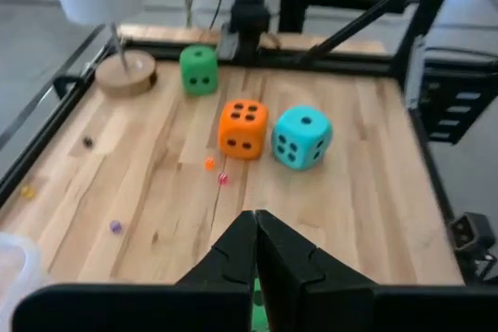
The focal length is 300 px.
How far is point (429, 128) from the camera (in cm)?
79.7
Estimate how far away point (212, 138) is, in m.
0.597
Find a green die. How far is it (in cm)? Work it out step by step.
Location: (199, 68)
Opposite edges: (196, 45), (202, 95)
Span in pixels = √((202 − 196)² + (95 − 45)²) = 50 px
Actual span ≈ 10.8 cm
Depth = focal length × actual span ÷ span in pixels = 300 × 10.8 ÷ 50 = 64.8 cm
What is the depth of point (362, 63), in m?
0.733
